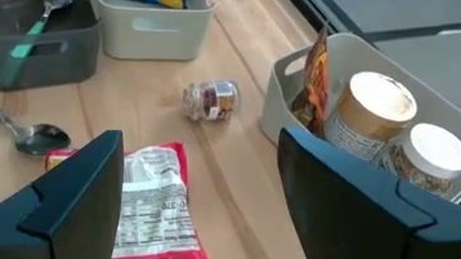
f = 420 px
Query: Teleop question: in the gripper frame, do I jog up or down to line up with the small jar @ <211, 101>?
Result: down
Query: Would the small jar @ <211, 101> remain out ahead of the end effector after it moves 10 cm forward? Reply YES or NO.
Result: YES
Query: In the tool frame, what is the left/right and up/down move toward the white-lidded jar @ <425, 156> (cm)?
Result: right by 18.5 cm and down by 11.0 cm
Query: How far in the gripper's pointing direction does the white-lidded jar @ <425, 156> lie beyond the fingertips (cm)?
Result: 18.4 cm
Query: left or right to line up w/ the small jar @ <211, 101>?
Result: right
